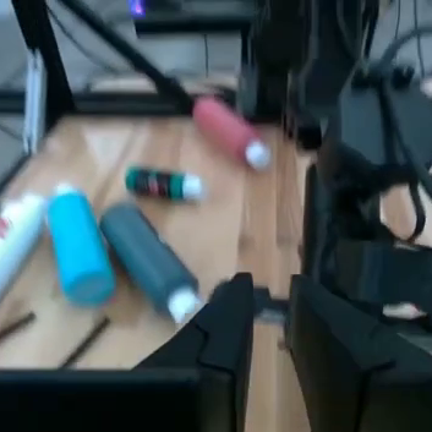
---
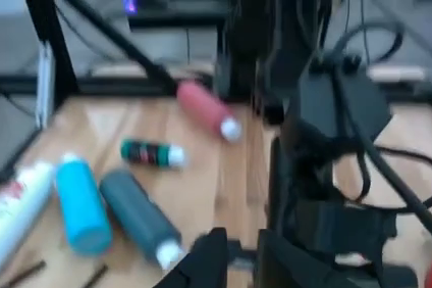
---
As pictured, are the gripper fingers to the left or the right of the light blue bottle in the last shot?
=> right
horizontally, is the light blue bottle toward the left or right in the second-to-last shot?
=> left
